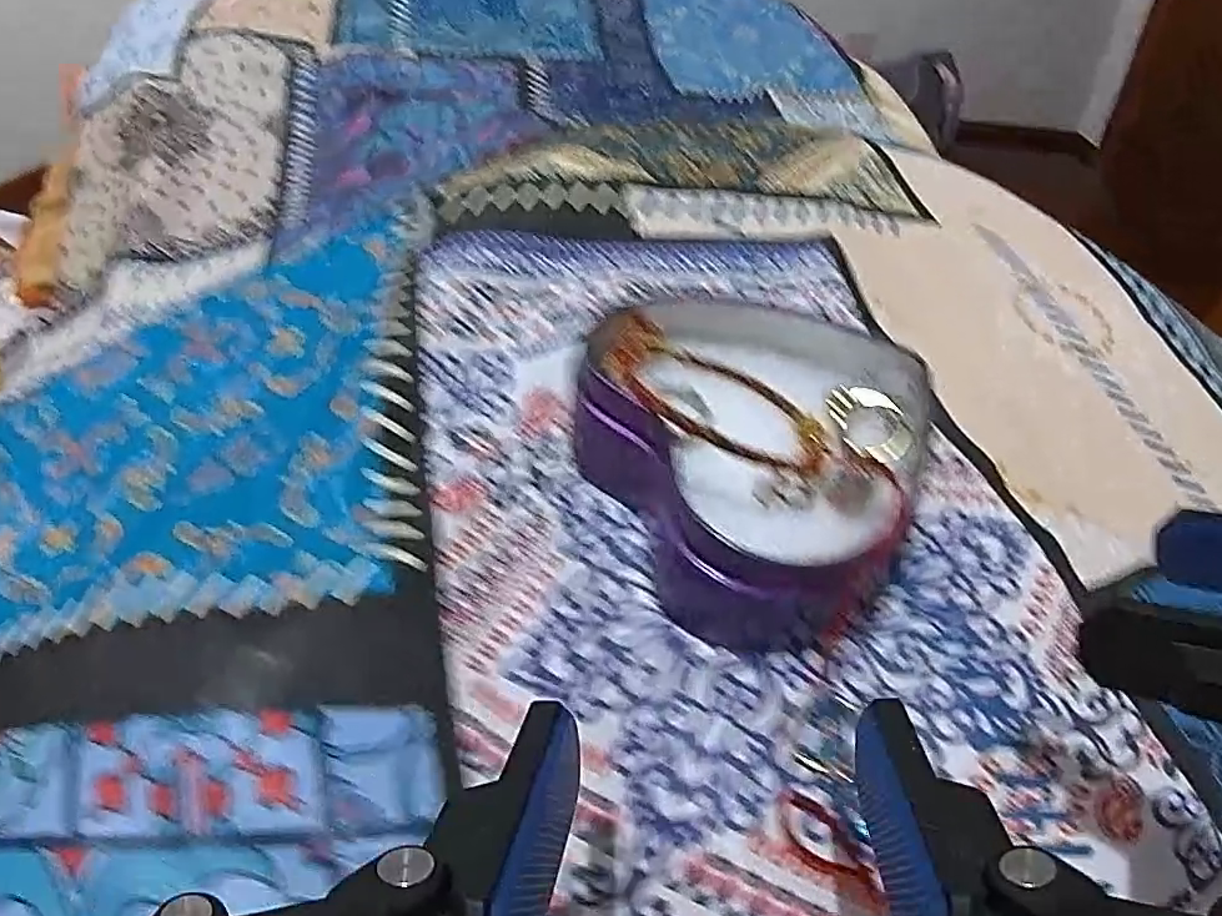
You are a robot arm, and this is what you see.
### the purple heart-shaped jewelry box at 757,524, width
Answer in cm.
Looks like 8.9 cm.

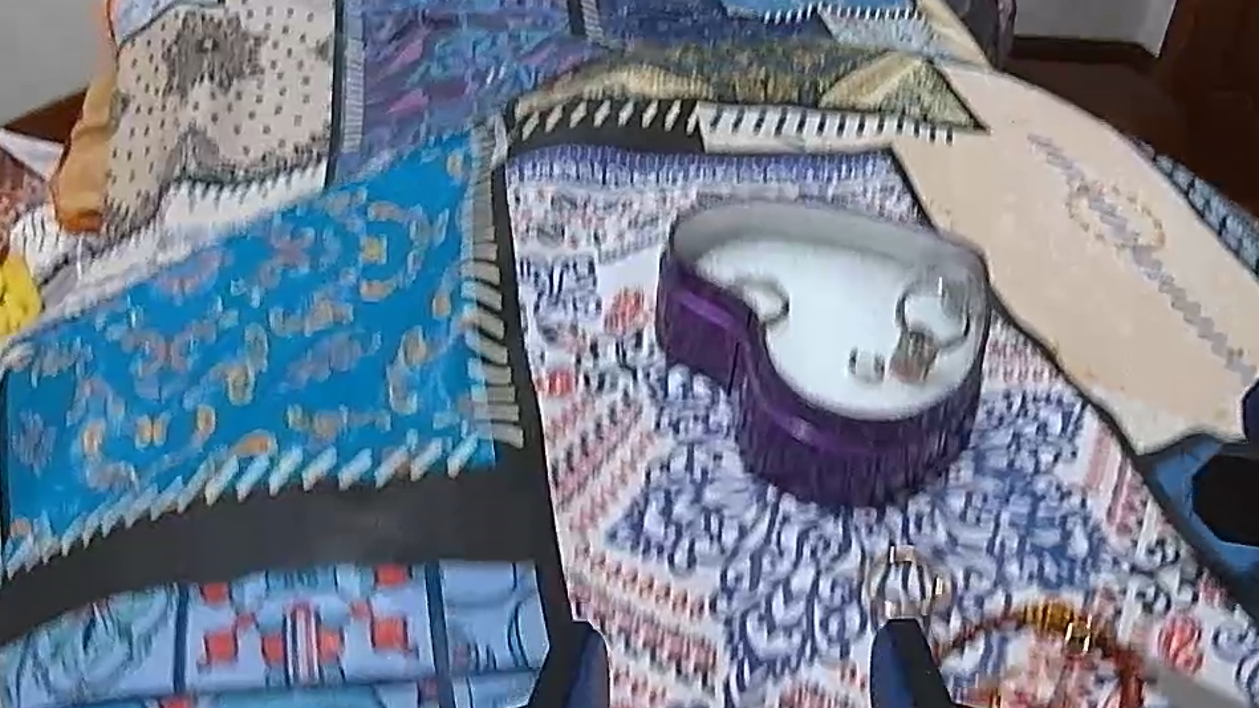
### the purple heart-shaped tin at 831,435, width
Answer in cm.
Looks like 9.6 cm.

